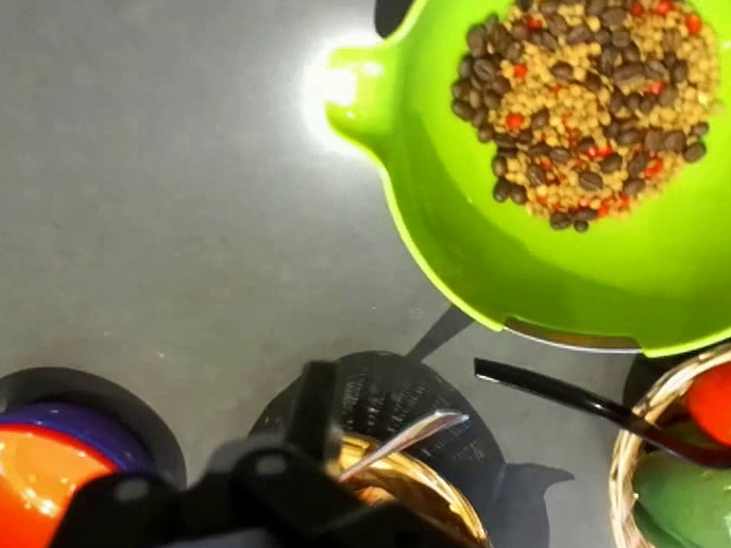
Is the black spoon located at <559, 390> more than 0.9 metres from where the picture was taken? Reply YES or NO.
NO
Of the red bowl located at <12, 498> and the vegetable basket located at <626, 494>, which sits deeper in the scene?
the red bowl
Which is further into the scene, pixel <283, 377> or pixel <420, 220>?
pixel <283, 377>
What's the range from the camera to pixel <17, 373>?
0.499 metres
